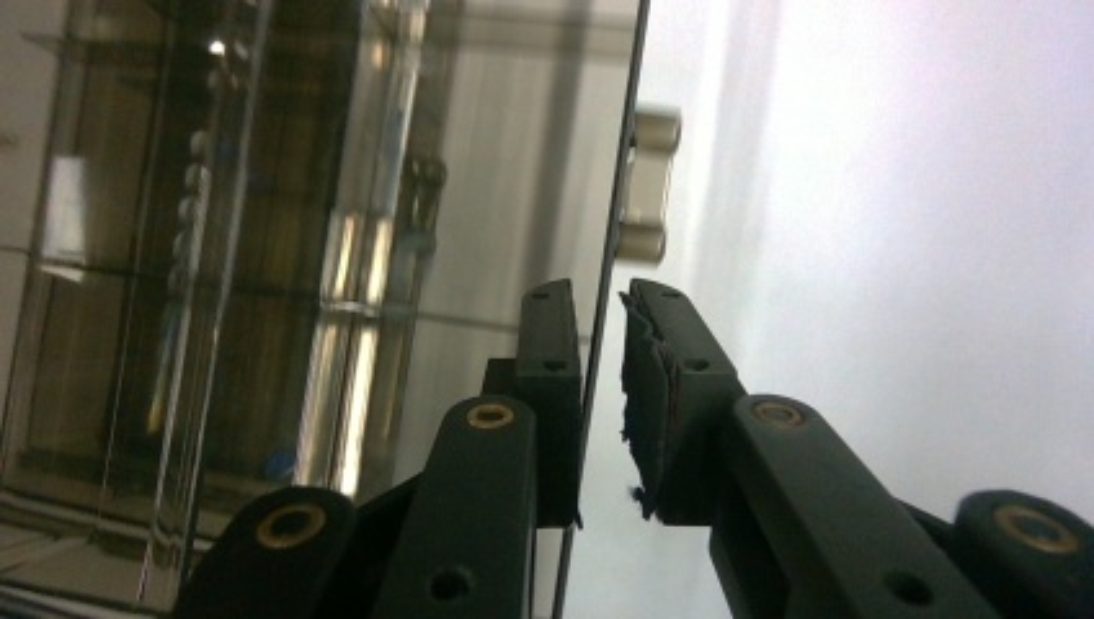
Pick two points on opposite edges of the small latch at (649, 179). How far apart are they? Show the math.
Real size ≈ 2.8 cm
Edge pixels: (638, 258), (659, 110)
Size in pixels = √((659 - 638)² + (258 - 110)²) = 149 px
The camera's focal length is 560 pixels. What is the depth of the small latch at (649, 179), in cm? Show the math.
Distance from the camera = focal length × real size / size in pixels = 560 × 2.8 / 149 = 10.5 cm
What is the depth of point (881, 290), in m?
0.196
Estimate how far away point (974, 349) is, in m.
0.191
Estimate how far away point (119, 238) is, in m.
0.214
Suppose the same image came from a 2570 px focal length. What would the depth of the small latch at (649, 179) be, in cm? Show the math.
Distance from the camera = focal length × real size / size in pixels = 2570 × 2.8 / 149 = 48.3 cm
